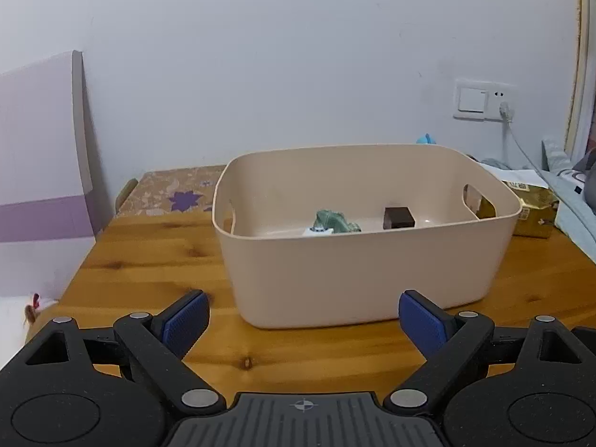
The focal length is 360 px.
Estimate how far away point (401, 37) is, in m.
0.64
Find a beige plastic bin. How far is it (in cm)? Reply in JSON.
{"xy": [354, 280], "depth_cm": 29.4}
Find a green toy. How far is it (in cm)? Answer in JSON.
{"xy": [335, 223], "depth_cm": 41.2}
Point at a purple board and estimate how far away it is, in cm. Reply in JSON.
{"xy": [22, 166], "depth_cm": 57.8}
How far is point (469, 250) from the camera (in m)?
0.29
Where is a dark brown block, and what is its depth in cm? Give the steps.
Position in the image: (397, 217)
Edge pixels: (383, 218), (412, 217)
Size in pixels = √((412 - 383)² + (218 - 217)²) = 29 px
Physical size ≈ 3.9 cm
Depth = focal length · physical size / size in pixels = 360 · 3.9 / 29 = 48.4 cm
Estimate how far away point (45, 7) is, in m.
0.51
